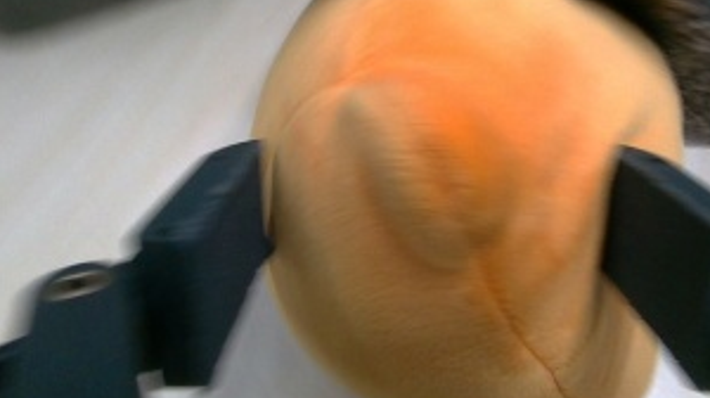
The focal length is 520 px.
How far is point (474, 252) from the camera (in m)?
0.083
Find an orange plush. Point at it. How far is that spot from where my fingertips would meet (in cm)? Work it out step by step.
Where the fingertips would meet: pixel (427, 174), depth ≈ 11.4 cm
Orange plush: pixel (465, 86), depth ≈ 8.5 cm
Ahead = object depth - fingertip depth = 8.5 - 11.4 = -2.9 cm
Right of the fingertips ≈ 0.4 cm
Down from the fingertips ≈ -1.6 cm
Straight-line distance = √(ahead² + right² + down²) = √((-2.9)² + 0.4² + (-1.6)²) = 3.3 cm
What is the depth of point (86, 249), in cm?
20.1
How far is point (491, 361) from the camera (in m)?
0.087
